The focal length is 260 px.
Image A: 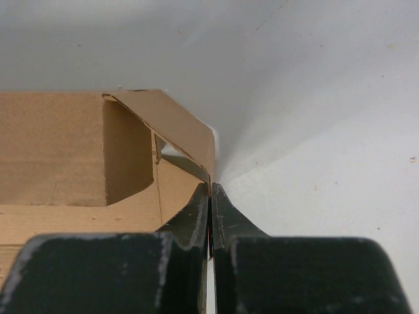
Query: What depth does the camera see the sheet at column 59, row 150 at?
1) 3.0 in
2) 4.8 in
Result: 2)
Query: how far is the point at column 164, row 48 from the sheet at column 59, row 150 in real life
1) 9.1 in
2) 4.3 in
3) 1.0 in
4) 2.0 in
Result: 2)
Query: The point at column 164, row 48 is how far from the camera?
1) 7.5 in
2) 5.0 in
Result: 1)
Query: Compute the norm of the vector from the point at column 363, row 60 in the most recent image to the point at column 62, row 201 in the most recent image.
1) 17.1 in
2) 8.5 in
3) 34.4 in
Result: 2)
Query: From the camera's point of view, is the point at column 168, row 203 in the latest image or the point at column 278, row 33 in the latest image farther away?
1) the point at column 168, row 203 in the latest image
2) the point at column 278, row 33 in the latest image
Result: 1)
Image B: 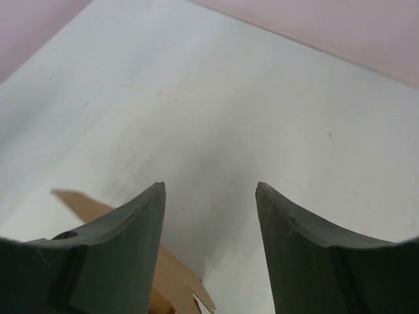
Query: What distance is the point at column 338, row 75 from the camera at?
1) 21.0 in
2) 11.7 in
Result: 1)
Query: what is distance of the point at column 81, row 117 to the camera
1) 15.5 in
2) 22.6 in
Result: 2)
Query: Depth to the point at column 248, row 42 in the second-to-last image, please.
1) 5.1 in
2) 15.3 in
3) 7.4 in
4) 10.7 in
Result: 3)
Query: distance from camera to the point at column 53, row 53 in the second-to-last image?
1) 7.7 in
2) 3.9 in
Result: 1)
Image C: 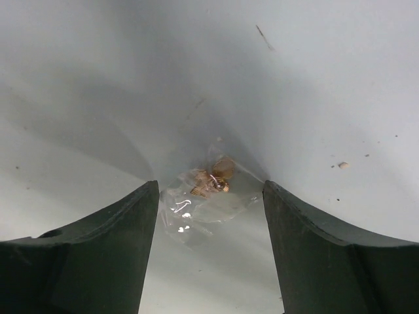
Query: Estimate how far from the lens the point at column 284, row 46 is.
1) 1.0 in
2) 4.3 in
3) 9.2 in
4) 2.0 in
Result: 2)
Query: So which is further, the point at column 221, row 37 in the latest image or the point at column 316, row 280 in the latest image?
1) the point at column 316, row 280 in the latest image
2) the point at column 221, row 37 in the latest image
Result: 2)
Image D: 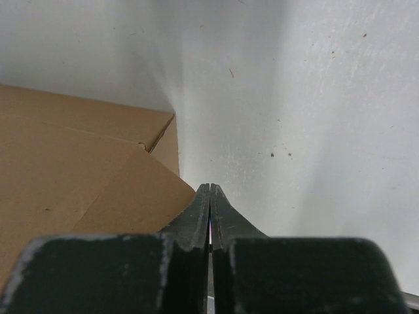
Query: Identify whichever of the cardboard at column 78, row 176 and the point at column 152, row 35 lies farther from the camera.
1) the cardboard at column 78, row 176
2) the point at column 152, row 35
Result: 2)
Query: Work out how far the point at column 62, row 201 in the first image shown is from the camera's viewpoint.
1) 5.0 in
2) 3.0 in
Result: 1)
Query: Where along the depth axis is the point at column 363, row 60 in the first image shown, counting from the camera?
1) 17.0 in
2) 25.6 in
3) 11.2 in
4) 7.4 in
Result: 4)
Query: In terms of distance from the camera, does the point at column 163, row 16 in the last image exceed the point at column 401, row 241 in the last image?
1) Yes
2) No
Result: 2)
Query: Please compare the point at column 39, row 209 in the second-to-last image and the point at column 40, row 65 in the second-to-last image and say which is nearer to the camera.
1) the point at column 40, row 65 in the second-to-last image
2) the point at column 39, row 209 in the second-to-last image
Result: 1)
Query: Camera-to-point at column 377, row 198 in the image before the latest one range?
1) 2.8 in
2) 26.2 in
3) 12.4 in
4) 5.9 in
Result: 4)
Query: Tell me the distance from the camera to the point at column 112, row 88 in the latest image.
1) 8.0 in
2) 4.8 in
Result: 1)
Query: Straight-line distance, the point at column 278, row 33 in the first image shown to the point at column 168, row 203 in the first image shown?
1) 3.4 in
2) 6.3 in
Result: 2)
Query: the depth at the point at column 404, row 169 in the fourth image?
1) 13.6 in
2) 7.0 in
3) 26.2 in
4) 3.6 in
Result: 2)
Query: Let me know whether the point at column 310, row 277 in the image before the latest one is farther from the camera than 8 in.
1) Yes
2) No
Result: 2)
